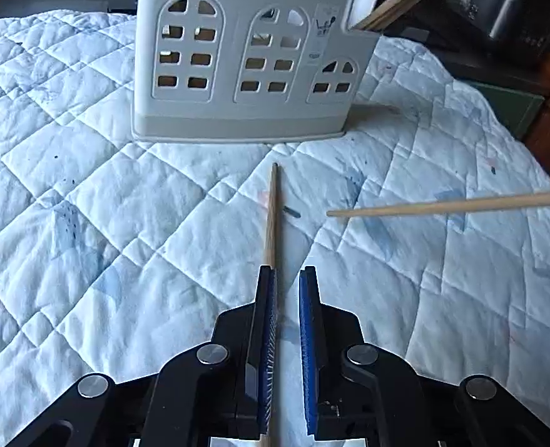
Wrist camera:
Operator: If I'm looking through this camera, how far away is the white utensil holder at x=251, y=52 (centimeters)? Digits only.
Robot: 24.8
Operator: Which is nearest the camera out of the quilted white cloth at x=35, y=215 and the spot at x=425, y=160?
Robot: quilted white cloth at x=35, y=215
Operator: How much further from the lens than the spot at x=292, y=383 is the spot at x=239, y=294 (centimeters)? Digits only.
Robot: 3.0
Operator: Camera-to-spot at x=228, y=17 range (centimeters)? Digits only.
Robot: 22.3
